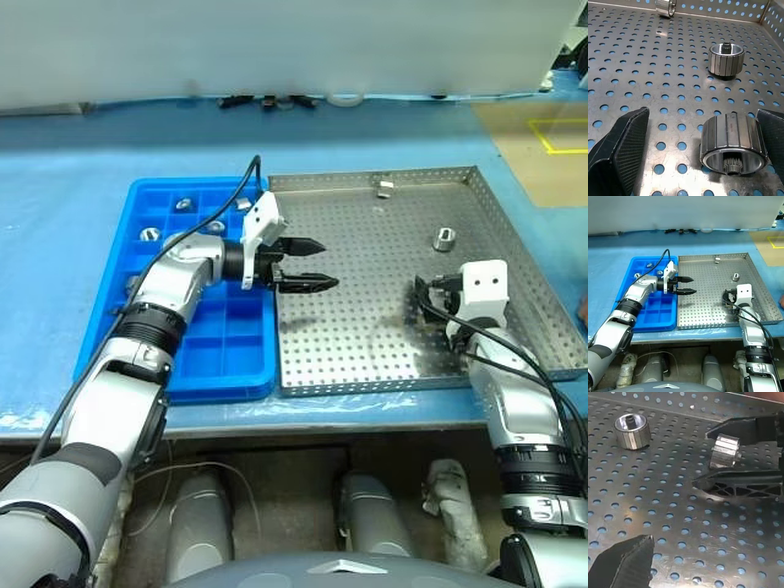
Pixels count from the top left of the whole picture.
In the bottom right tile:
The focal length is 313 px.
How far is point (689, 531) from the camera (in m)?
0.237
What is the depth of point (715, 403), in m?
0.392
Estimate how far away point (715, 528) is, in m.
0.245
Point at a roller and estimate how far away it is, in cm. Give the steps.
Pixel: (726, 451)
Edges: (711, 451), (739, 454)
Size in pixels = sqrt((739 - 711)^2 + (454 - 451)^2) = 28 px
True size: about 2.6 cm
Distance = focal length * true size / size in pixels = 313 * 2.6 / 28 = 29.1 cm
